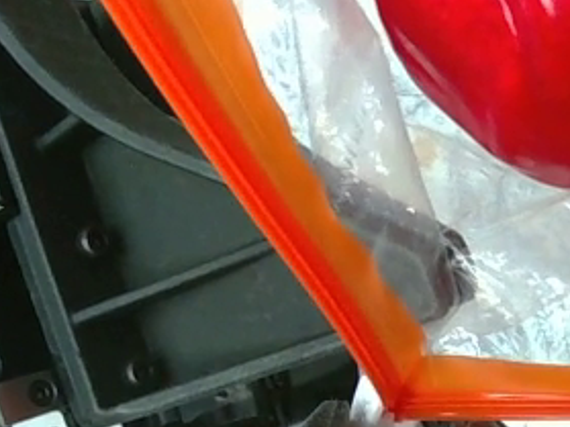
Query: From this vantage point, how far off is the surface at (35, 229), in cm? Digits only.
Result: 17.5
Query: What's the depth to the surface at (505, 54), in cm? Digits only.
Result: 10.9
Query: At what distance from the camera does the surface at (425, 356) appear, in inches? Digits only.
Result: 5.4
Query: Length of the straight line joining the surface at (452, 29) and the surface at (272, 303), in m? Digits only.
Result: 0.066
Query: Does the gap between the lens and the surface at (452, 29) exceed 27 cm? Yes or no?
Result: No.
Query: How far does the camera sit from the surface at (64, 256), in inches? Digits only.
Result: 6.9
